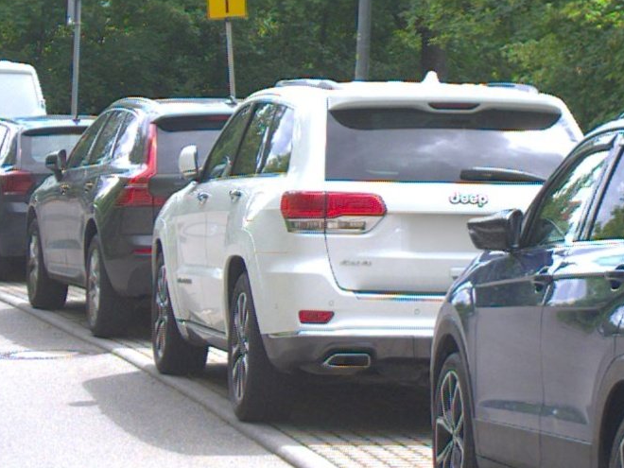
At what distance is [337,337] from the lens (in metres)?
15.6

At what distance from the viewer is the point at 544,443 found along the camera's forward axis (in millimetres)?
11347

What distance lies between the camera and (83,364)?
68.8ft

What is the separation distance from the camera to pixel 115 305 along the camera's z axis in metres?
22.3

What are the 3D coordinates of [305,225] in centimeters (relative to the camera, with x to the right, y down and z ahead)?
(-3, -4, 1581)

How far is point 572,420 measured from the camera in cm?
1082

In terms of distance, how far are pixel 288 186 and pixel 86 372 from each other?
407 cm

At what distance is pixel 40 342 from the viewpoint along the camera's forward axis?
2280cm

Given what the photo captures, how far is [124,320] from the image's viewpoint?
73.3ft

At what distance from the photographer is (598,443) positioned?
34.3ft

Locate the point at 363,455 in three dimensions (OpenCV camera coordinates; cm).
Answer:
(24, 103, 1526)

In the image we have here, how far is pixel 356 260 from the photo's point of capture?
51.2 feet

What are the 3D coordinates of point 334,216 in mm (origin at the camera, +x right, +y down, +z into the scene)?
(108, -81, 15773)
